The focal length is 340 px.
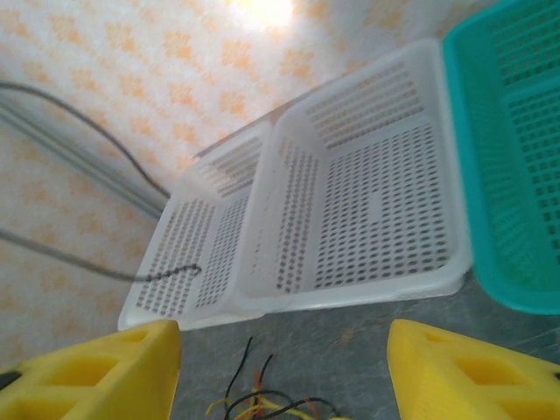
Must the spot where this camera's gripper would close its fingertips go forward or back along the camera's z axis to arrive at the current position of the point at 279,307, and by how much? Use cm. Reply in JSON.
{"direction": "forward", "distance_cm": 23.7}

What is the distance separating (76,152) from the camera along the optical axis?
78.4 centimetres

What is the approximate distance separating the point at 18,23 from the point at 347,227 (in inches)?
24.34

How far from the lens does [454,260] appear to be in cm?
25.2

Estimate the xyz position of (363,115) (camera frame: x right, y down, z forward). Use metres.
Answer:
(0.124, -0.143, 0.529)

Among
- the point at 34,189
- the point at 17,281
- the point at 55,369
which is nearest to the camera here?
the point at 55,369

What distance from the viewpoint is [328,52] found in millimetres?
490

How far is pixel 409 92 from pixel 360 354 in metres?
0.356

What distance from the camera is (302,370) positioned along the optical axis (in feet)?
1.315

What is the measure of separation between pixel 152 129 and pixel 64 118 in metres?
0.202

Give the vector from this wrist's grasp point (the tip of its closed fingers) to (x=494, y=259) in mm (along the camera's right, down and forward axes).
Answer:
(142, 0, 135)

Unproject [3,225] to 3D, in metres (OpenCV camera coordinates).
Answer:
(-0.553, 0.036, 0.668)

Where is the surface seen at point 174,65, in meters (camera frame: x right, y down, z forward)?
(-0.179, -0.234, 0.560)

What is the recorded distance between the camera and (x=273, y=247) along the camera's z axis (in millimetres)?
451

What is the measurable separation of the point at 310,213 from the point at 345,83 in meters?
0.201

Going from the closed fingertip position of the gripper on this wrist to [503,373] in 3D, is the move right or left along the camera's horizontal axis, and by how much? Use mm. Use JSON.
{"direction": "right", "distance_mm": 44}

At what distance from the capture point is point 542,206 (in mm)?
326

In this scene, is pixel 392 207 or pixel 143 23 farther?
pixel 143 23

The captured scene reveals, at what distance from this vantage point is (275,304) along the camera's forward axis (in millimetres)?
338

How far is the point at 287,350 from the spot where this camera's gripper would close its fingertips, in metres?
0.367

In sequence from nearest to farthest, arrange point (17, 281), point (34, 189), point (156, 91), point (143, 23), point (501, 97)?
point (501, 97) → point (143, 23) → point (156, 91) → point (17, 281) → point (34, 189)

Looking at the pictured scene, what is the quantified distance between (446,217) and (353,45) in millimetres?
267

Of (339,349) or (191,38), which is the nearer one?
(339,349)

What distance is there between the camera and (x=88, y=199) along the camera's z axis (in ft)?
2.644

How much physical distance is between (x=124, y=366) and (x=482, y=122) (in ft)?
1.231

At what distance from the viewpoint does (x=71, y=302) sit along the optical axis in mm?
726

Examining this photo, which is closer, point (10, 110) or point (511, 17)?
point (511, 17)
